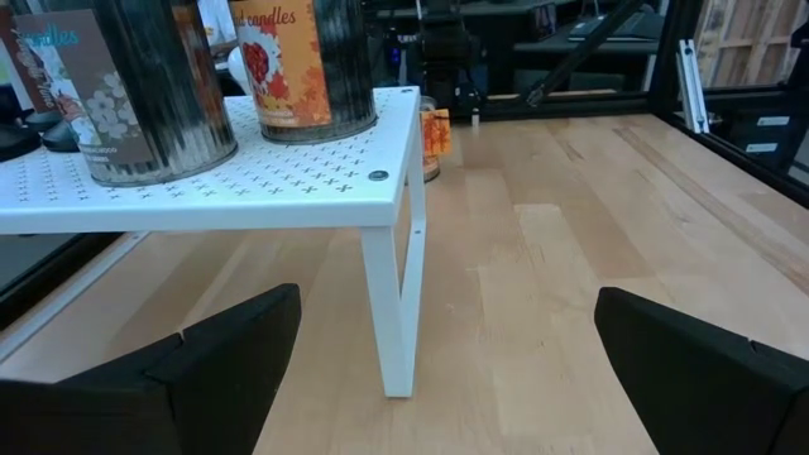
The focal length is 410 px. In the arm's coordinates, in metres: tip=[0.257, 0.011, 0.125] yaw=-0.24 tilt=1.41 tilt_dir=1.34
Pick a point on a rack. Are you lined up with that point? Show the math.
Rack: at (378, 177)
Going straight down, the gripper lands: below the image
Gap right in the image ≈ -0.025 m
Gap up in the image ≈ 0.094 m
Image right, in the arm's axes = (cos(yaw), sin(yaw)) = (cos(-0.24), sin(-0.24)) = (0.971, -0.238)
Image up, in the arm's axes = (-sin(yaw), cos(yaw)) = (0.238, 0.971)
Move = gap right * image right + gap up * image up = -0.025 * (0.971, -0.238) + 0.094 * (0.238, 0.971) = (-0.002, 0.097) m
New position = tip + move = (0.257, 0.011) + (-0.002, 0.097) = (0.255, 0.108) m
Distance to move = sqrt((-0.002)^2 + 0.097^2) = 0.097 m
Lined up (within 0.02 m)? 0.097 >= 0.02, so no
